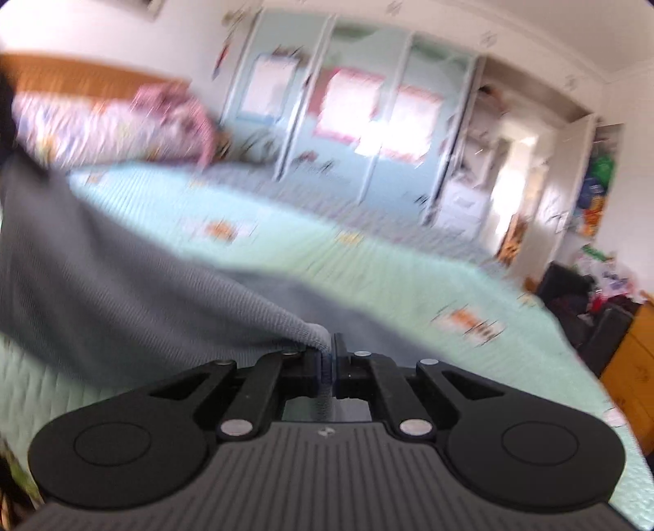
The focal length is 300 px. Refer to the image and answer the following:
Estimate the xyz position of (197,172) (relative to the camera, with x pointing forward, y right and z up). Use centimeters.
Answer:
(127.6, -60.8, 43.3)

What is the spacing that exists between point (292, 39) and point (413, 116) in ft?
4.219

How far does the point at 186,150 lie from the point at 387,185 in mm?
1605

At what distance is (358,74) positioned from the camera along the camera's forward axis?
7.093 feet

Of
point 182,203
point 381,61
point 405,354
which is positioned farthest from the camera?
point 381,61

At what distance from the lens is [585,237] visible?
182.7cm

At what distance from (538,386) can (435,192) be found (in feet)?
7.156

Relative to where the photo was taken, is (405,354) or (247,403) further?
(405,354)

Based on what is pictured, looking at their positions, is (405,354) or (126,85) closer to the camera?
(405,354)

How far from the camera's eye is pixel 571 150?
199.8 centimetres

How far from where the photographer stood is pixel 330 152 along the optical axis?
2422mm

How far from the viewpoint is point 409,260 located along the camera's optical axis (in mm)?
864

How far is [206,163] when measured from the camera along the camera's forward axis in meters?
1.459

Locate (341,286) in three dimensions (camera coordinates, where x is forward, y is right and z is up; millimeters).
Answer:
(585, 23, -39)

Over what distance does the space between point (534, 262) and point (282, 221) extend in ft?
8.410

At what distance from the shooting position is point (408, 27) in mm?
1907

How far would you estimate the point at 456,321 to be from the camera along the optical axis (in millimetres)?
567

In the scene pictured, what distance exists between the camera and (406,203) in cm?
243.9

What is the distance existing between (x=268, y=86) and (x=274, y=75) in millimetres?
121

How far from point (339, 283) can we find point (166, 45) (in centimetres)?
209.5

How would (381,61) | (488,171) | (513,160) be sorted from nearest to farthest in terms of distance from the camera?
(381,61), (488,171), (513,160)

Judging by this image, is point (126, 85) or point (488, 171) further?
point (488, 171)

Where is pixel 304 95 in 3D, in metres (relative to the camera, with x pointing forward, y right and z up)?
(2.311, -0.210, 1.448)
